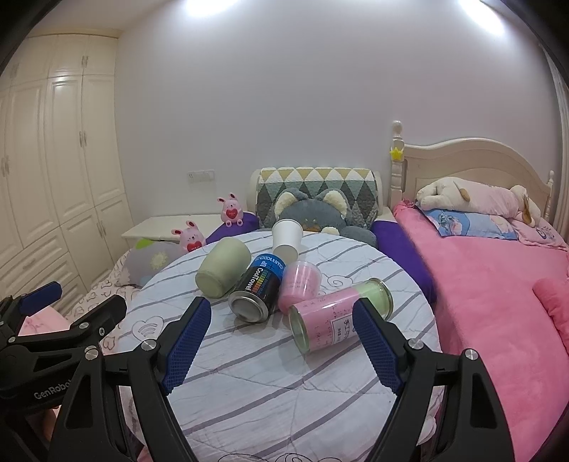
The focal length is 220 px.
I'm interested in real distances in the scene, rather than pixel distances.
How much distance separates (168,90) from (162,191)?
83.3cm

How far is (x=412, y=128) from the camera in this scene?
0.982 meters

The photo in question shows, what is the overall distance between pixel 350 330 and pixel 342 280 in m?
0.155

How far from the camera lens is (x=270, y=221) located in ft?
3.791

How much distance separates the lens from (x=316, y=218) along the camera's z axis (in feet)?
3.298

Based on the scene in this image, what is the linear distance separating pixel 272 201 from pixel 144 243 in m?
0.872

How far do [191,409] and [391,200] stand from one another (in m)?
1.323

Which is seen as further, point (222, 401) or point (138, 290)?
point (138, 290)

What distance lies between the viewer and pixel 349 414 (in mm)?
172

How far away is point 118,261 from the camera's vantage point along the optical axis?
4.284ft

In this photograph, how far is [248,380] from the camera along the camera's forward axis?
0.227 m

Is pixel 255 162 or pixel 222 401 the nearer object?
pixel 222 401

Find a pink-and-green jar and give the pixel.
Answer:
(338, 316)

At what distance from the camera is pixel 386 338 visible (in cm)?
7.7

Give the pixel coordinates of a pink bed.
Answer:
(498, 284)

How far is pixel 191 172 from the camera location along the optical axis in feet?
4.764

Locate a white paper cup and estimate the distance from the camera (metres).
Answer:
(286, 238), 0.454 metres

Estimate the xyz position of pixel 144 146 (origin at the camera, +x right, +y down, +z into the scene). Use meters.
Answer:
(-1.134, -0.810, 1.426)

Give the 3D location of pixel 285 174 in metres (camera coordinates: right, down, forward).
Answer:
(0.022, -0.391, 1.198)

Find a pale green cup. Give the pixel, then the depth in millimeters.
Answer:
(222, 272), 363 millimeters

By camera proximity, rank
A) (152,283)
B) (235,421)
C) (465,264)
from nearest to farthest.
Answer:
(235,421) < (152,283) < (465,264)

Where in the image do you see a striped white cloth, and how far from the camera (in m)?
[267,384], 0.221 m

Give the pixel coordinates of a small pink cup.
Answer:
(301, 286)
